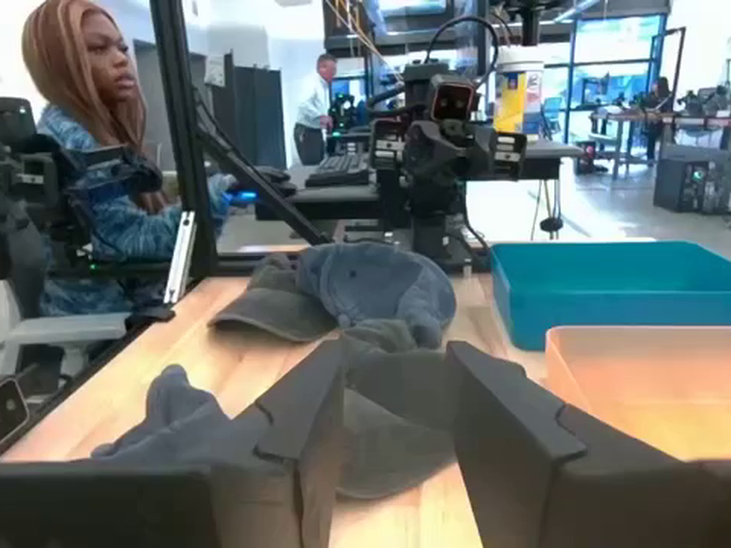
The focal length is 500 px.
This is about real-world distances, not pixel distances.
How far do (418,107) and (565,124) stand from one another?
190.24 inches

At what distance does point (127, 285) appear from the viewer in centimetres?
78.9

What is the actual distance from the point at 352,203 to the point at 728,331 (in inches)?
29.39

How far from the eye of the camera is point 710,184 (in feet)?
13.73

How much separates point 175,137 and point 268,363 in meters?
0.41

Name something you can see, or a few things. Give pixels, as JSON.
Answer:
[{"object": "person", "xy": [98, 137]}]

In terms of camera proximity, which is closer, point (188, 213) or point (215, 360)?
point (215, 360)

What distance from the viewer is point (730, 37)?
4157 millimetres

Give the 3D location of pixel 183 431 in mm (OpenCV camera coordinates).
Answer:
(-119, 103, 318)

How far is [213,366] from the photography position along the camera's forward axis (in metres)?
0.51

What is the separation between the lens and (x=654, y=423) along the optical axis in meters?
0.40

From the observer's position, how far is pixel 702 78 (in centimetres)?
435.3

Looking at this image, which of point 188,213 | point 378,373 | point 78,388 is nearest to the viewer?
point 378,373

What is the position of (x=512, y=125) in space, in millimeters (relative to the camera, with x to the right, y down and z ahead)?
(343, -348, 1164)

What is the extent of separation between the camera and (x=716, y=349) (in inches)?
16.04

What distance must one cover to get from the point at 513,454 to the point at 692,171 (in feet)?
16.70

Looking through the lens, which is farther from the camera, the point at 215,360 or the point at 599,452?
the point at 215,360

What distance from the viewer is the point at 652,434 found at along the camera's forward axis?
1.259 ft
